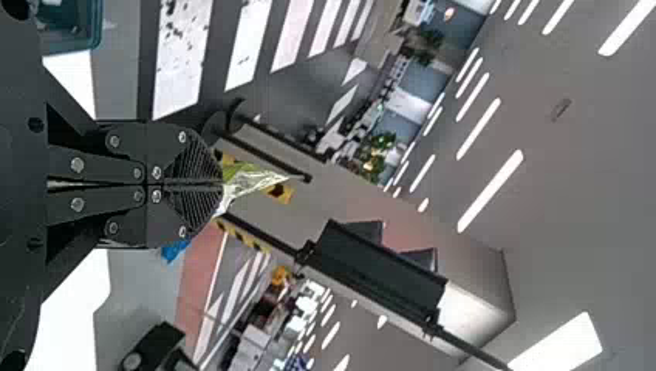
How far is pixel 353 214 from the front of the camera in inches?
108.35

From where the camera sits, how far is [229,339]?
33.128 feet

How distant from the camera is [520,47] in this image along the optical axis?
613.6cm

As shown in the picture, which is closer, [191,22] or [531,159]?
[191,22]

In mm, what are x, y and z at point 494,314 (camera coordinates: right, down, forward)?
(1225, 967, 2459)

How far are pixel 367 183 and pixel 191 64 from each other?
183.4 cm

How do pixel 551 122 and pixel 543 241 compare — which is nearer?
pixel 543 241

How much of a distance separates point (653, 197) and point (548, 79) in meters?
2.79

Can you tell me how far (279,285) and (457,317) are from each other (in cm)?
907.0

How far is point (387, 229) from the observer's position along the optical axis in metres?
2.75

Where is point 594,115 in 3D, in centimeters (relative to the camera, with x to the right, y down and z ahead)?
(224.5, -58.1, 279.8)

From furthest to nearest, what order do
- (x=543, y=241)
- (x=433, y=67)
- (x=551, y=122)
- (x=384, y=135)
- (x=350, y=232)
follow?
(x=433, y=67)
(x=384, y=135)
(x=551, y=122)
(x=543, y=241)
(x=350, y=232)

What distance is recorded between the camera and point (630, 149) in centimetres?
222.0

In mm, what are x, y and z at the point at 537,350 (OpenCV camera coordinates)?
(1291, 1027, 2048)

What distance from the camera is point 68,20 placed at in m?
0.34

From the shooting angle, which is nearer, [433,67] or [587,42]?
[587,42]

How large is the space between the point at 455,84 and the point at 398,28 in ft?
14.05

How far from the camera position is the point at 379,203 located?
300.6cm

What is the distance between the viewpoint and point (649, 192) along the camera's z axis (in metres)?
1.91

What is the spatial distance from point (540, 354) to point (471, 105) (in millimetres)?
6605

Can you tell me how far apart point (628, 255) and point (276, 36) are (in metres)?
2.85

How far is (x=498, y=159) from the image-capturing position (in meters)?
4.33

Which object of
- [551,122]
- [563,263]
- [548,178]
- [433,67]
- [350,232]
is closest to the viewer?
[350,232]
